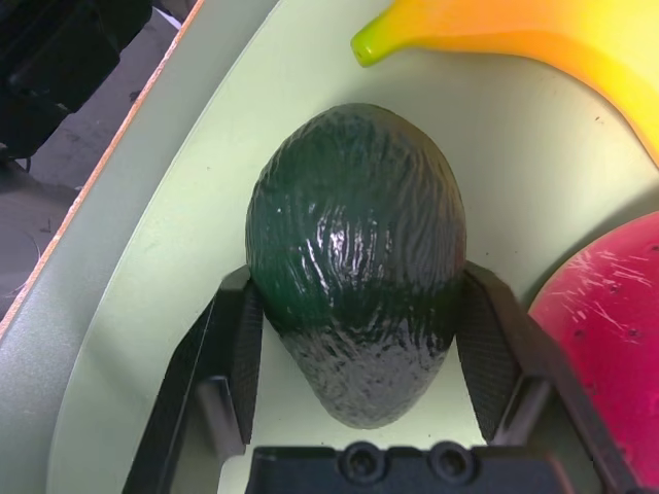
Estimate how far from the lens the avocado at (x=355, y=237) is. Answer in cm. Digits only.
10.1

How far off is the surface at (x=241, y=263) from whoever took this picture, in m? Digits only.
0.137

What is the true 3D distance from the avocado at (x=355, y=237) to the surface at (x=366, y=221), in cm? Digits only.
0.5

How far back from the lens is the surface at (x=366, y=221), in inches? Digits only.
4.0

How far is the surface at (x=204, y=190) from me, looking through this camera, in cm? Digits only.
13.4

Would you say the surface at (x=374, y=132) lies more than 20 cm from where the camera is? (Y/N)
N

